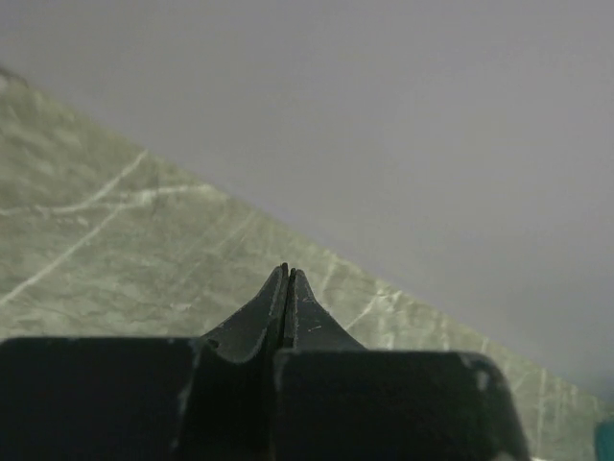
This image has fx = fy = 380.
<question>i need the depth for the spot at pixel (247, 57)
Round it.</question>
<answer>About 10 inches</answer>
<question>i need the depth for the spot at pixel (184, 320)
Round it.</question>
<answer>About 13 inches</answer>
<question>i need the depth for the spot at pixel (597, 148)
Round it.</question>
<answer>About 10 inches</answer>
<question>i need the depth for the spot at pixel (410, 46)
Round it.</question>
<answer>About 9 inches</answer>
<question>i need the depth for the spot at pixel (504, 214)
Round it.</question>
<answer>About 13 inches</answer>
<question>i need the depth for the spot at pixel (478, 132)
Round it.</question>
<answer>About 10 inches</answer>
